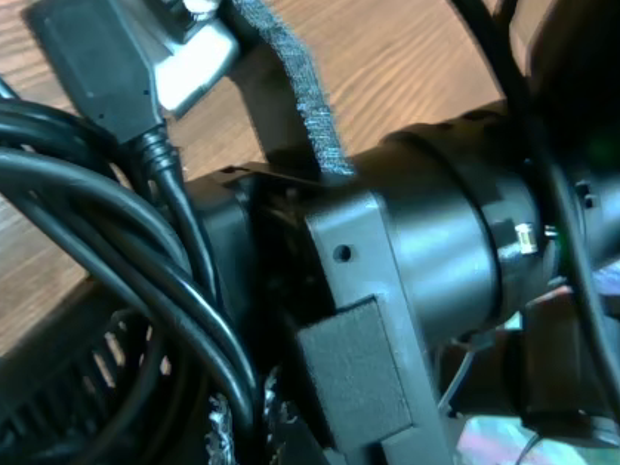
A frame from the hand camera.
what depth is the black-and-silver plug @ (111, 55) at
3.4 inches

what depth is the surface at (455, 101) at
22.3 inches

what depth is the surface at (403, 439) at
3.4 inches

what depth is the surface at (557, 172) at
4.5 inches

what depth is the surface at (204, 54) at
3.8 inches

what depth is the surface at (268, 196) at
4.1 inches

